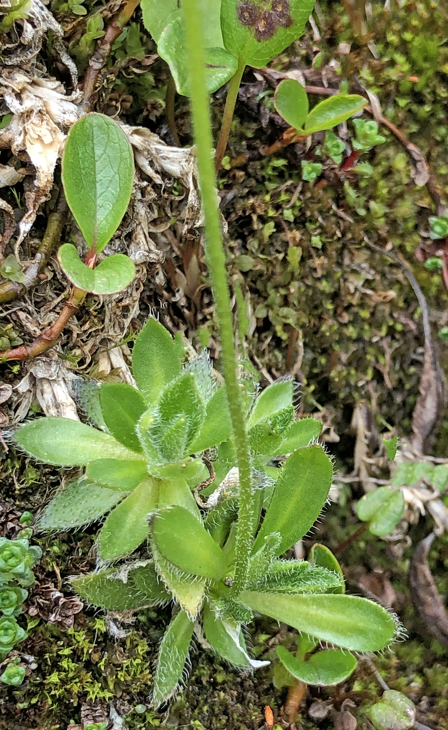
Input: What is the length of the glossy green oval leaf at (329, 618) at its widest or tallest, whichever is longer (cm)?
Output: Approximately 1.3 centimetres
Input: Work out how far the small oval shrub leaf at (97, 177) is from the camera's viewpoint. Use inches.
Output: Approximately 2.6 inches
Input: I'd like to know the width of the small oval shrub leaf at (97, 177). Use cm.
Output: Approximately 0.6 centimetres
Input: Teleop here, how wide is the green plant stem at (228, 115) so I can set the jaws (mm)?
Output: Approximately 1 millimetre
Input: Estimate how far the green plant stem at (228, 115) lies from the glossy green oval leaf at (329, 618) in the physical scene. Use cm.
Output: Approximately 4.7 centimetres
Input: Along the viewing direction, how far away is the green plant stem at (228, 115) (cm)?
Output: Approximately 7.6 centimetres
